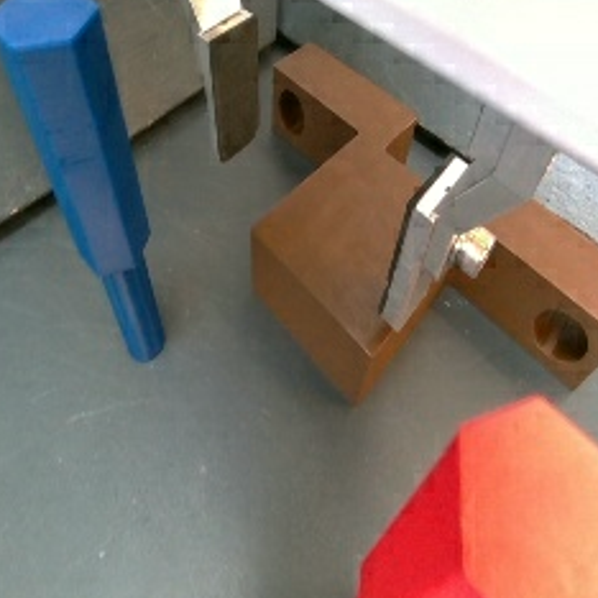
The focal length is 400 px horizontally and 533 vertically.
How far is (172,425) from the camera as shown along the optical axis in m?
0.15

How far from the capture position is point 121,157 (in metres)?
0.10

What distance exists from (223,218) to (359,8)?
13.2cm

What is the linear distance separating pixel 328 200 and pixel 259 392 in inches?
2.54

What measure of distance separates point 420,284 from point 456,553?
0.318 ft

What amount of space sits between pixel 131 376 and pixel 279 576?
3.09 inches

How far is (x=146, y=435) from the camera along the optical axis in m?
0.14

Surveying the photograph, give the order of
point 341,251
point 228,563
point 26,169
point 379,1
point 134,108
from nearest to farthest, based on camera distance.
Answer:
1. point 379,1
2. point 228,563
3. point 341,251
4. point 26,169
5. point 134,108

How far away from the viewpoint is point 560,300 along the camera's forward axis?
0.15 metres

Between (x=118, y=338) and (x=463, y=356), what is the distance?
144 mm

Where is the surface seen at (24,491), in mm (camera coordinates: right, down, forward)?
(-93, 49, 132)

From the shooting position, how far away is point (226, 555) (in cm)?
12.9

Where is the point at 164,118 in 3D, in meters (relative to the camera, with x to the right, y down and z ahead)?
(-0.079, -0.080, 0.231)

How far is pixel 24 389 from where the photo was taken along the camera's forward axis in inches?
5.84

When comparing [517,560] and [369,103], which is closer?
[517,560]

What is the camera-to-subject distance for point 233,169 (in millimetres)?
215

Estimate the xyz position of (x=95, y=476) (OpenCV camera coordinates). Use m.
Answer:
(-0.071, 0.046, 0.136)

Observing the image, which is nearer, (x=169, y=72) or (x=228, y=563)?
(x=228, y=563)

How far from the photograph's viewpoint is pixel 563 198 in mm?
206

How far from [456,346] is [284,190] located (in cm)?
10.2

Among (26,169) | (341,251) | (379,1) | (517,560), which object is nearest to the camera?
(517,560)

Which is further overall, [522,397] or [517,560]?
[522,397]

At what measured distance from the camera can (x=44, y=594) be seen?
119mm
